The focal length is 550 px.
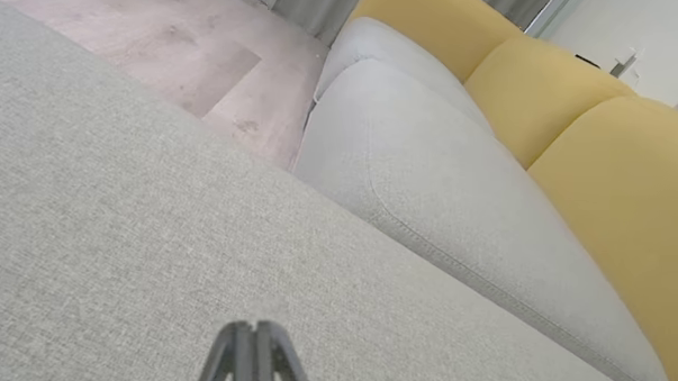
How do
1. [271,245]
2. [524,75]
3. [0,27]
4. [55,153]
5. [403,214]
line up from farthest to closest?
[524,75]
[403,214]
[0,27]
[271,245]
[55,153]

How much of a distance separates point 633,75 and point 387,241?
6.966 feet

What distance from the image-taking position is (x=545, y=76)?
2064 mm

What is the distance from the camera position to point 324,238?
367mm

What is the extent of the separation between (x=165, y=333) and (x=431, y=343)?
178mm

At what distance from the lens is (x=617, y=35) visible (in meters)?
2.600

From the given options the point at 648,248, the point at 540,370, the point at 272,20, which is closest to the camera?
the point at 540,370

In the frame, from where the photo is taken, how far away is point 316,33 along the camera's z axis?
12.328 feet

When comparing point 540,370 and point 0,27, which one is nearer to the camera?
point 0,27

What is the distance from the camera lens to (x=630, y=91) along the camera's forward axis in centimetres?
175.3

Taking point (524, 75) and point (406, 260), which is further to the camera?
point (524, 75)

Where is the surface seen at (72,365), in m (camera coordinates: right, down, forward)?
(-0.090, 0.058, 0.169)

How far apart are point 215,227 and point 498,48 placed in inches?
107.47

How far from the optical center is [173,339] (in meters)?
0.206

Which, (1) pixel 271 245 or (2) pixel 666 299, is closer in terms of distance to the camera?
(1) pixel 271 245

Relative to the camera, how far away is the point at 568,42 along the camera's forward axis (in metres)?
3.050

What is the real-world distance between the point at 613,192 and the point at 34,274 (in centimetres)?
135.2

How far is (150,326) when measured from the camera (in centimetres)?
20.4

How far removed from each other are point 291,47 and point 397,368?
2.856 meters

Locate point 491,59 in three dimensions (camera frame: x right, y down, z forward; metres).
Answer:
(0.682, -0.584, 2.799)

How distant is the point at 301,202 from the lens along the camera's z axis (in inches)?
16.00

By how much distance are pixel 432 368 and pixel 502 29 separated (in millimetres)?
2793

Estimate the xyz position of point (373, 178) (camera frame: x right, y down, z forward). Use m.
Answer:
(0.043, -0.014, 0.739)
